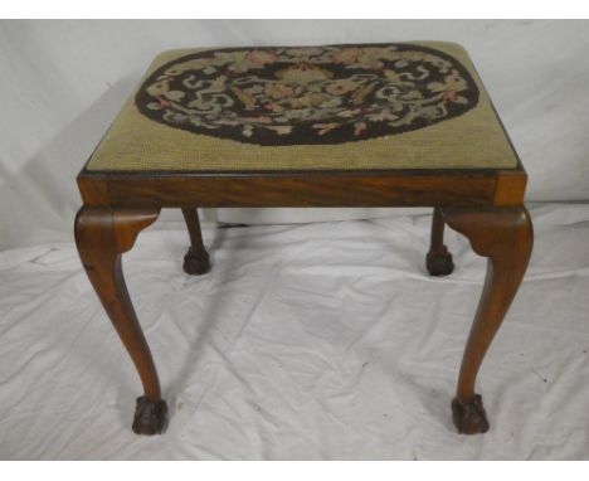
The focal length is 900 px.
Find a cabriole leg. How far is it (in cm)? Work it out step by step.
Location: (115, 295)
Opposite edges: (100, 209), (155, 433)
Size in pixels = √((155 − 100)² + (433 − 209)²) = 231 px
Real size ≈ 28.5 cm
Depth = focal length × real size ÷ size in pixels = 900 × 28.5 ÷ 231 = 111.0 cm
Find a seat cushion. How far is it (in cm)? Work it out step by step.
Location: (306, 110)
Opposite edges: (117, 117), (491, 106)
Size in pixels = √((491 − 117)² + (117 − 106)²) = 374 px
Real size ≈ 47.2 cm
Depth = focal length × real size ÷ size in pixels = 900 × 47.2 ÷ 374 = 113.6 cm
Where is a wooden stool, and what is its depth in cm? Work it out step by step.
Location: (310, 163)
Opposite edges: (79, 174), (521, 166)
Size in pixels = √((521 − 79)² + (174 − 166)²) = 442 px
Real size ≈ 53.2 cm
Depth = focal length × real size ÷ size in pixels = 900 × 53.2 ÷ 442 = 108.3 cm
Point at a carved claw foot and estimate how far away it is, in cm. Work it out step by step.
Location: (470, 416)
Opposite edges: (454, 399), (483, 432)
Size in pixels = √((483 − 454)² + (432 − 399)²) = 44 px
Real size ≈ 6.1 cm
Depth = focal length × real size ÷ size in pixels = 900 × 6.1 ÷ 44 = 124.8 cm
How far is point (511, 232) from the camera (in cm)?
104.4
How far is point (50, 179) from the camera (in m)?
1.654
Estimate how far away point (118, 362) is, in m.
1.426
